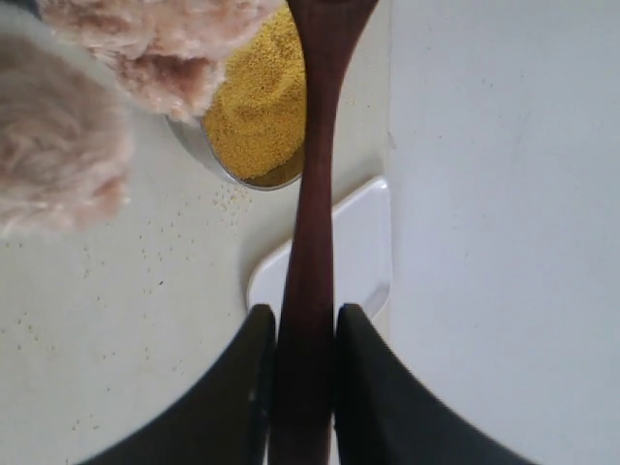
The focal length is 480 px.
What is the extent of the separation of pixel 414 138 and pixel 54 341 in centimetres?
43.4

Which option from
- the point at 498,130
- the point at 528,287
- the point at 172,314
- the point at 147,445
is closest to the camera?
the point at 147,445

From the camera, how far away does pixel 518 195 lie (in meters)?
0.516

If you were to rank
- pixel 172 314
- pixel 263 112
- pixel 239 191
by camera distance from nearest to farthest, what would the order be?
pixel 263 112
pixel 172 314
pixel 239 191

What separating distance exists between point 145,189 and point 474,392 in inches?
21.04

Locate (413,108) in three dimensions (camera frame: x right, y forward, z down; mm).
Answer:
(124, 563, -122)

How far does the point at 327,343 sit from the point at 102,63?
0.137 meters

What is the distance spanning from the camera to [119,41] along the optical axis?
0.164 metres

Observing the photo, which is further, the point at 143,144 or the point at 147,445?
the point at 143,144

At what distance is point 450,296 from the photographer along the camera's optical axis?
62.2 cm

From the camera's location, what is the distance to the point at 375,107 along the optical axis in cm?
55.6

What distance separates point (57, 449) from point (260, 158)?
230mm

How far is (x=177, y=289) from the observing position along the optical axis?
36.3cm

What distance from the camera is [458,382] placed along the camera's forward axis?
2.169 feet

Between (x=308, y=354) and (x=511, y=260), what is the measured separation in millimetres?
503

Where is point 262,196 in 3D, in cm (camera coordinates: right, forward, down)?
(-4.1, 42.1, -1.4)

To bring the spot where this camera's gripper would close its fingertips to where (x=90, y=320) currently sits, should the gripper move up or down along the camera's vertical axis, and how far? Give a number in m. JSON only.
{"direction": "down", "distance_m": 0.037}

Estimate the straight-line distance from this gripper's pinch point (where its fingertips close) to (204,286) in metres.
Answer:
0.280

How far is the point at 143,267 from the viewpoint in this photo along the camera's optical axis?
1.097ft

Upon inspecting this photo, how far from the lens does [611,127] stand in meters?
0.438

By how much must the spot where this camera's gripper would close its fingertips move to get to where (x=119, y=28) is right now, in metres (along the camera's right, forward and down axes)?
(-0.062, 0.040, -0.093)

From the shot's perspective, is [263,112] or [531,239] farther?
[531,239]

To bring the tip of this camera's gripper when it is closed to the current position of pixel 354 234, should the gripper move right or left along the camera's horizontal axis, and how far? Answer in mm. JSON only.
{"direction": "right", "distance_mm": 55}

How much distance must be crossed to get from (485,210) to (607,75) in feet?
0.594

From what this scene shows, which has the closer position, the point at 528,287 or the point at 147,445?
the point at 147,445

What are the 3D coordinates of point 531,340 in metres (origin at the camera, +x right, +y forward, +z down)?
(0.262, 0.566, 0.150)

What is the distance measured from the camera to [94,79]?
110 mm
